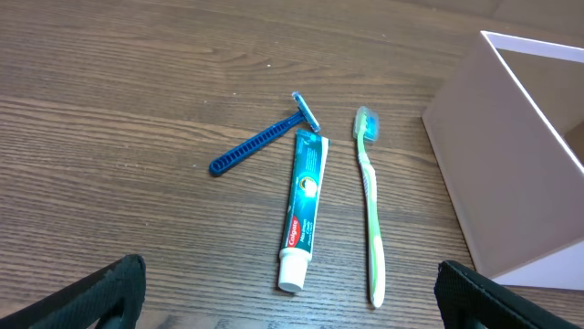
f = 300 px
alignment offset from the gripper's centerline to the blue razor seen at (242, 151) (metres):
0.044 left, 0.028 down
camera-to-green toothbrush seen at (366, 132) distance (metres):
0.299
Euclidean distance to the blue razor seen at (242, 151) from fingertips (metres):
0.172
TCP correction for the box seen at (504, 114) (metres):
0.159 right, 0.010 up
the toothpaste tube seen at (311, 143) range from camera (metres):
0.267
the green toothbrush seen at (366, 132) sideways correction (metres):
0.073 right
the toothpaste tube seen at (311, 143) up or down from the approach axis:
down
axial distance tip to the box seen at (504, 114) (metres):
0.146
